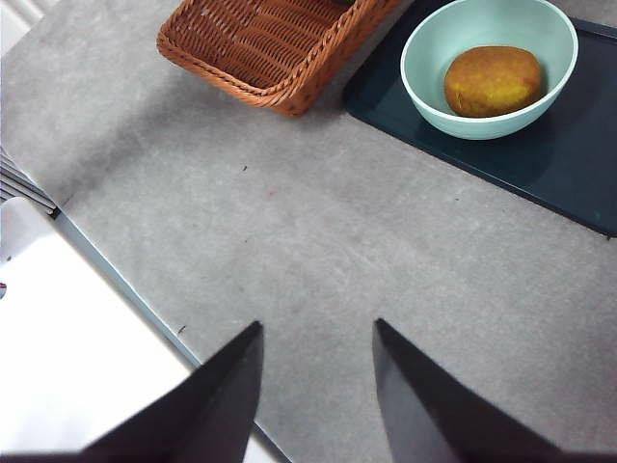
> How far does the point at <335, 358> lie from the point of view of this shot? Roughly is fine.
Roughly 0.32 metres.
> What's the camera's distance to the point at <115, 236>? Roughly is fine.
Roughly 0.43 metres.
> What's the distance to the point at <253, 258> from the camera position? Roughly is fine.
Roughly 0.37 metres.
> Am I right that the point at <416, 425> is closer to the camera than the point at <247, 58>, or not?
Yes.
